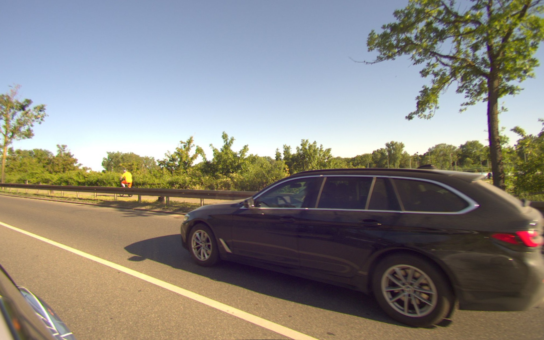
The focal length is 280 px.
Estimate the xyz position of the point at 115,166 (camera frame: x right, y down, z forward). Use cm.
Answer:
(-1637, -30, 3045)

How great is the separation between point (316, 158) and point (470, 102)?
8.89 metres

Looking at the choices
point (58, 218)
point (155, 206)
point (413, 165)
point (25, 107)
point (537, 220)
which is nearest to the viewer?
point (537, 220)

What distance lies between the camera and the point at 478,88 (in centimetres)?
724

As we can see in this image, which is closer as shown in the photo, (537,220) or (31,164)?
(537,220)

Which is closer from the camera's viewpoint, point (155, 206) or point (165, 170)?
point (155, 206)

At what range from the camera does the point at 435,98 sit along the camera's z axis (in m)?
8.21

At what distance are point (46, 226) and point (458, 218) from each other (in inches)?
379

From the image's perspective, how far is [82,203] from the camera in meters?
13.9

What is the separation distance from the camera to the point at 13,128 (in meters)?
26.4

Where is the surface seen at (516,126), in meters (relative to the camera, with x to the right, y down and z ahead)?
(9.11, -1.51, 10.35)

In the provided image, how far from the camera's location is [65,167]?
110 feet

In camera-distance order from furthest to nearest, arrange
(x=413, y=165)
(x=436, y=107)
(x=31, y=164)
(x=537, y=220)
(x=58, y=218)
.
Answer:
(x=31, y=164)
(x=58, y=218)
(x=436, y=107)
(x=413, y=165)
(x=537, y=220)

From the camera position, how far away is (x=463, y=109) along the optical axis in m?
7.58

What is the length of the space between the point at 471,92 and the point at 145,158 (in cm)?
3029

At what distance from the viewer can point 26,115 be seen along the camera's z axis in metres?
28.0

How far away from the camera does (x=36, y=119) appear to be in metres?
29.0

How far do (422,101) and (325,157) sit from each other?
32.3ft

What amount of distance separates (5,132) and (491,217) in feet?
118

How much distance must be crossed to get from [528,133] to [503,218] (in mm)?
10653

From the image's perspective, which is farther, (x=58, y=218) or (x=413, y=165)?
(x=58, y=218)

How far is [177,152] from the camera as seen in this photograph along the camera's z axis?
66.6ft

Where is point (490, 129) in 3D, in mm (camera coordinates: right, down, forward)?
(5042, -870, 6403)
